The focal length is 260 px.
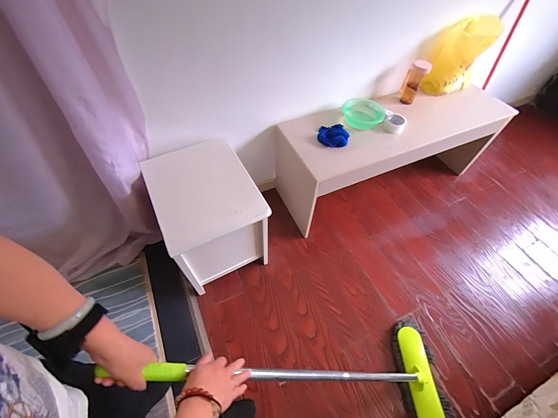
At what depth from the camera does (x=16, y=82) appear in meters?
0.67

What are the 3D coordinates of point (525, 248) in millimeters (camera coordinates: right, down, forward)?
(1389, 222, 1449)

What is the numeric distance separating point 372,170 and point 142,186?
0.99 meters

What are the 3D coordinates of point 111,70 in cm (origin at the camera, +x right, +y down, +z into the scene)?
(-53.9, -44.8, 82.9)

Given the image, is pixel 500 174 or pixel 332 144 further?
pixel 500 174

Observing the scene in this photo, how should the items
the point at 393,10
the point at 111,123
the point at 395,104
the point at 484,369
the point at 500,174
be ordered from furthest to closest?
1. the point at 500,174
2. the point at 395,104
3. the point at 393,10
4. the point at 484,369
5. the point at 111,123

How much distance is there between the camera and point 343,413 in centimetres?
97.5

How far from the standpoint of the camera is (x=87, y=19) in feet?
2.21

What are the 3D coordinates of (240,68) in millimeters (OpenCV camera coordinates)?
(-140, -515, 941)

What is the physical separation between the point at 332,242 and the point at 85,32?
1273 mm

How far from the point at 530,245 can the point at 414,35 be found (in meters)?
1.34

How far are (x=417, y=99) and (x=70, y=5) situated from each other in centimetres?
156.9

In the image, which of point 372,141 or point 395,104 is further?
point 395,104

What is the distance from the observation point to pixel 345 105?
132.0 cm

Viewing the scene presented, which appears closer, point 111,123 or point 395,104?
point 111,123

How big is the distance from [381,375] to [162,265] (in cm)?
103.3

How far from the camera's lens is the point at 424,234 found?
58.20 inches

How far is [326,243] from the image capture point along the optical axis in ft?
4.59

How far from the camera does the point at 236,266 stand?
1.23m

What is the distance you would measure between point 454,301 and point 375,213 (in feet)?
1.90

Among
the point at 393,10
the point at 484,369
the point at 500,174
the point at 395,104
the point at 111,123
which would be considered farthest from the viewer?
the point at 500,174

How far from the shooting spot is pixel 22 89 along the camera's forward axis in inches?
27.11

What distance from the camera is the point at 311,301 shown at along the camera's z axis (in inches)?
47.77
